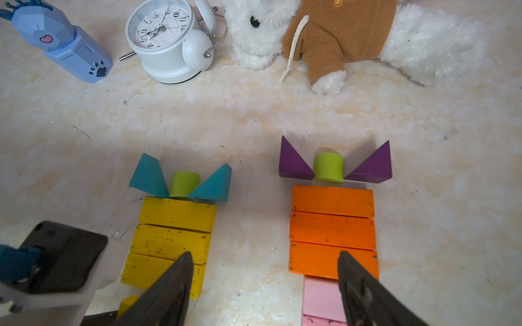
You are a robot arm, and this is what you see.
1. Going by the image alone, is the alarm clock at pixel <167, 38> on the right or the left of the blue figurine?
right
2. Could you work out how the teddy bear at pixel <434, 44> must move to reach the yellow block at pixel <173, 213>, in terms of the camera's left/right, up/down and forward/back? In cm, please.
left: 30.1 cm, down: 18.1 cm and forward: 1.8 cm
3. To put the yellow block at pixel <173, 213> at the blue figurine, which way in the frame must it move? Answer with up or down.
up
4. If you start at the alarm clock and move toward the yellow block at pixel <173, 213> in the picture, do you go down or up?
down
